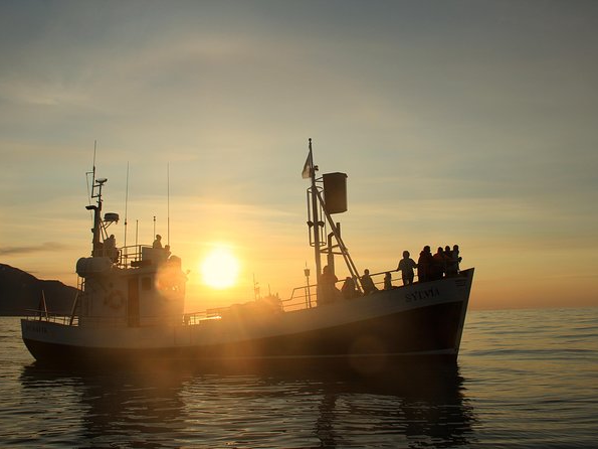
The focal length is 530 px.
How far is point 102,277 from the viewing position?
27.9m

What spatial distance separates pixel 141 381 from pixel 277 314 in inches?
244

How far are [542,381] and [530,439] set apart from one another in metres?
9.48

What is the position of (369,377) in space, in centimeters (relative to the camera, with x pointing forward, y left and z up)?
(1989, -264, -574)

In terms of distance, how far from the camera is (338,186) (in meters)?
24.0

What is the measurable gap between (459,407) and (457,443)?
3819mm

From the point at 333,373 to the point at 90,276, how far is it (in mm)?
14744

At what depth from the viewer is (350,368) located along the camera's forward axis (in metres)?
21.7

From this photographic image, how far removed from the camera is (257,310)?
76.3ft

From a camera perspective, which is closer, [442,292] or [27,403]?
[27,403]

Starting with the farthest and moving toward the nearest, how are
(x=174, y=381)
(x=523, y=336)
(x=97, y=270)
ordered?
(x=523, y=336) > (x=97, y=270) > (x=174, y=381)

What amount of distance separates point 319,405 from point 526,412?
531 centimetres

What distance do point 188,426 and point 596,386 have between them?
13.6 m

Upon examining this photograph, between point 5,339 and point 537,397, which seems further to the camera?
point 5,339

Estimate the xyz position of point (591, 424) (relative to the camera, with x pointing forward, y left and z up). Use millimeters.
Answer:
(12111, -6625, -4527)

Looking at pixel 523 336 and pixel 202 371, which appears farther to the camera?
pixel 523 336

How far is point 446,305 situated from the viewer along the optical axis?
20.9 metres

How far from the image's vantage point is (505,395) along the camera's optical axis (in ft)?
53.3

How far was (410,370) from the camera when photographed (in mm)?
20559

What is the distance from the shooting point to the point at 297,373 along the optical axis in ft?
68.5

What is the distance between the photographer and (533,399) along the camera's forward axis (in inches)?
609

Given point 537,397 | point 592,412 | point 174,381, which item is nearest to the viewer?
point 592,412

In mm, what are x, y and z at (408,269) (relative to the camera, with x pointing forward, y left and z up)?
(21156, -4372, -1795)
